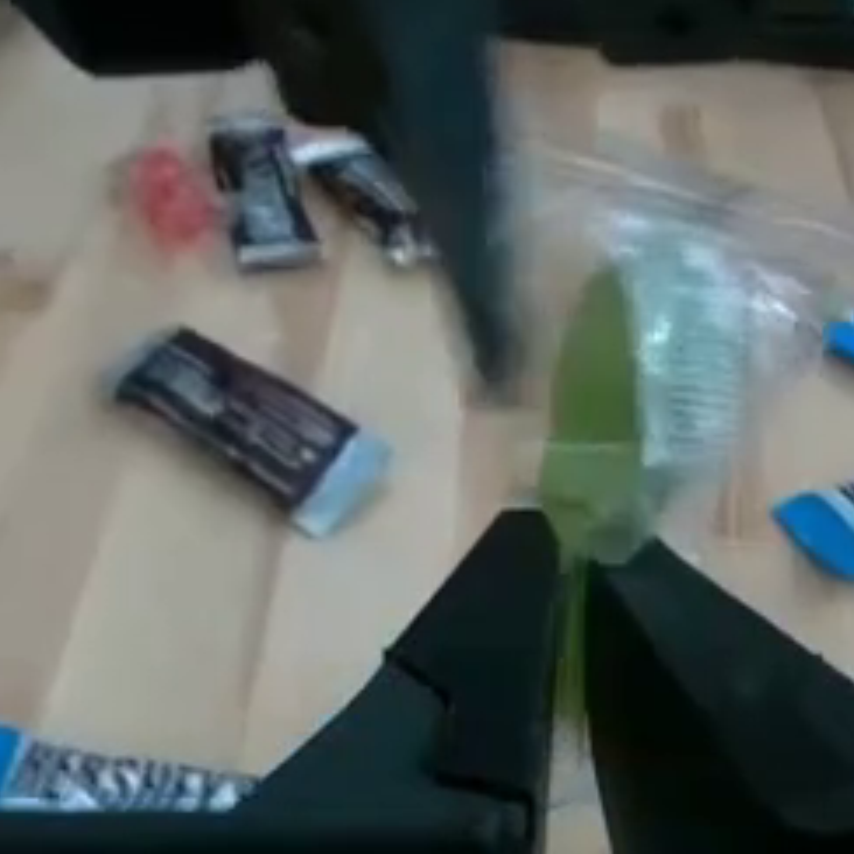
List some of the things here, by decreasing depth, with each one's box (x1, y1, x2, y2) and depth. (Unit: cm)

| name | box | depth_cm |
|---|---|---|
| red wrapped candy | [126, 147, 220, 252] | 39.4 |
| dark brown chocolate bar | [105, 329, 388, 536] | 30.4 |

